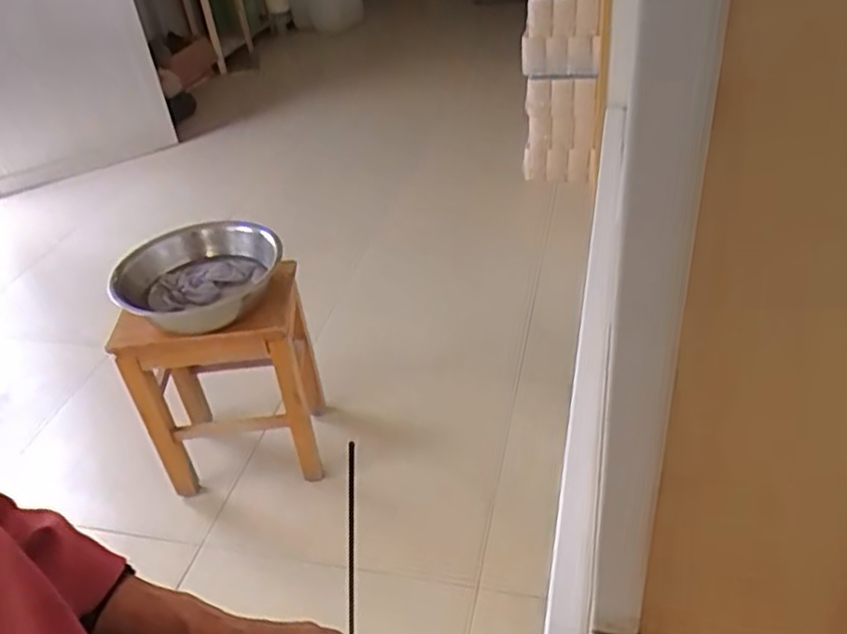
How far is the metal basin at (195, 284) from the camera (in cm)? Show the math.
Edges: (111, 301), (282, 243)
True size ≈ 37.6 cm
Apparent size = √((282 - 111)² + (301 - 243)²) = 181 px
Focal length ≈ 720 px
Distance = focal length × true size / apparent size = 720 × 37.6 / 181 = 149.6 cm
